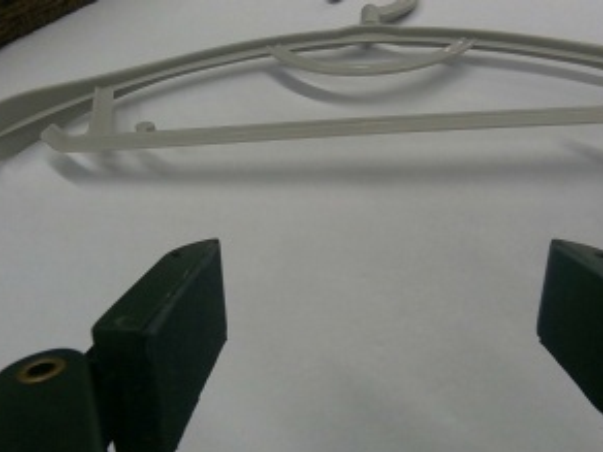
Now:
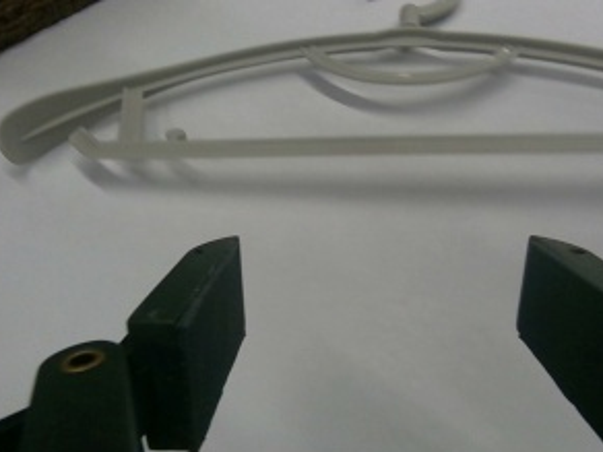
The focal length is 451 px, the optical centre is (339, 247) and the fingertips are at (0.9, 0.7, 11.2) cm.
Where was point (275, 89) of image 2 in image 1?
[243, 87]
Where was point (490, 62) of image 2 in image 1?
[446, 53]
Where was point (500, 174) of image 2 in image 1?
[459, 155]
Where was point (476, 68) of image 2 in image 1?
[433, 58]
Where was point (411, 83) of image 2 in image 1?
[373, 73]
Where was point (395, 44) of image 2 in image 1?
[357, 41]
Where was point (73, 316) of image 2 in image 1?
[50, 314]
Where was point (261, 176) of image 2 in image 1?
[230, 166]
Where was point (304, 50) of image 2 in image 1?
[270, 48]
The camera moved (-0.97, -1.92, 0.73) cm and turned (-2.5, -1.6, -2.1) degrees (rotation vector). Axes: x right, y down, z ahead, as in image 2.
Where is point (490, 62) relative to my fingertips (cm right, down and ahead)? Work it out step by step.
Match in image 1: (446, 53)
Lens distortion: small
With the camera's turn undone = (446, 53) rotated by (2.5, 1.6, 2.1) degrees = (469, 32)
Shift in y = 32 - 62 = -30 px
Pixels from centre = 32 - 247 = -215 px
Depth = (focal length * move down - pixels from centre * move ahead) / shift = (451 * (-1.92) - (-215) * 0.73) / (-30) = (-865.92 - (-156.95)) / (-30) = -708.97 / (-30) = 23.6 cm
Right of the camera = (x - centre x) * depth / focal length = (490 - 339) * 23.6 / 451 = 7.9 cm
Down from the camera = (y - centre y) * depth / focal length = (62 - 247) * 23.6 / 451 = -9.7 cm
Offset = (right, down, depth) - fingertips = (7.9, -9.7, 23.6) - (0.9, 0.7, 11.2) = (7.0, -10.4, 12.4) cm
If I closed now, would that point be between the fingertips? no
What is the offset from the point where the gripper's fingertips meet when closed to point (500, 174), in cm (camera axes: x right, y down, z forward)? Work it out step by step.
Match in image 1: (459, 155)
Lens distortion: small
With the camera's turn undone = (459, 155) rotated by (2.5, 1.6, 2.1) degrees = (478, 138)
Shift in y = 138 - 174 = -36 px
Pixels from centre = 138 - 247 = -109 px
Depth = (focal length * move down - pixels from centre * move ahead) / shift = (451 * (-1.92) - (-109) * 0.73) / (-36) = (-865.92 - (-79.57)) / (-36) = -786.35 / (-36) = 21.8 cm
Right of the camera = (x - centre x) * depth / focal length = (500 - 339) * 21.8 / 451 = 7.8 cm
Down from the camera = (y - centre y) * depth / focal length = (174 - 247) * 21.8 / 451 = -3.5 cm
Offset = (right, down, depth) - fingertips = (7.8, -3.5, 21.8) - (0.9, 0.7, 11.2) = (6.9, -4.2, 10.6) cm
If I closed now, would that point be between the fingertips? no
